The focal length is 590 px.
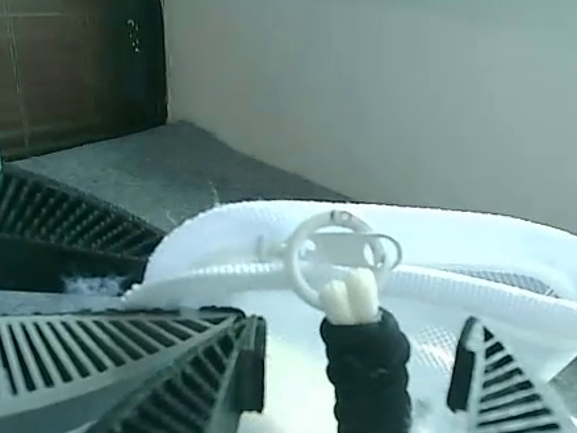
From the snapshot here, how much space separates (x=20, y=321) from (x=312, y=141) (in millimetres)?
564

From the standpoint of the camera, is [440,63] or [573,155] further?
[440,63]

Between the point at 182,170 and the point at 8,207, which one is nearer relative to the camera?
the point at 8,207

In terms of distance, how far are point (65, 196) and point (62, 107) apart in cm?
65.5

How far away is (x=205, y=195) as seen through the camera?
640mm

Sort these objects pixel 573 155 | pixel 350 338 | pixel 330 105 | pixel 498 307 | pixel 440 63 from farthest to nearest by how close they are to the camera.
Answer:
pixel 330 105 → pixel 440 63 → pixel 573 155 → pixel 498 307 → pixel 350 338

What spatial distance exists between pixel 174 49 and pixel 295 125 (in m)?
0.221

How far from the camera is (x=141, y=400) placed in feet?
0.307

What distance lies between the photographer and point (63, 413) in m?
0.115

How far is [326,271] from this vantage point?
0.125 metres

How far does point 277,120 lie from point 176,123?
19.6 centimetres

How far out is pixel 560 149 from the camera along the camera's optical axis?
48.3 cm

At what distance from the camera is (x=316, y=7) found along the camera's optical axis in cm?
60.3

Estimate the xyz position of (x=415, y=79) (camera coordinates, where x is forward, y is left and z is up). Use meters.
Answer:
(0.553, -0.120, 0.128)

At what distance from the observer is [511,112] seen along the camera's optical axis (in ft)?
1.641

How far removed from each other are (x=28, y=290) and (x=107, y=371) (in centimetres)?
3.6

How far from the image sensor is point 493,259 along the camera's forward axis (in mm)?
152

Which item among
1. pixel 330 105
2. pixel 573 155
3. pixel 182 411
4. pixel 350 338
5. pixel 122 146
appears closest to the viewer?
pixel 182 411

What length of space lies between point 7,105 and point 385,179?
447 millimetres

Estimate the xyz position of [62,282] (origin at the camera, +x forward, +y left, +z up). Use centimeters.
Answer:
(14.2, 5.3, -1.6)

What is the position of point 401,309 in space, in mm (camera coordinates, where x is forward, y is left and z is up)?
(140, -27, -22)

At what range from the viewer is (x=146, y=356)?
0.409ft
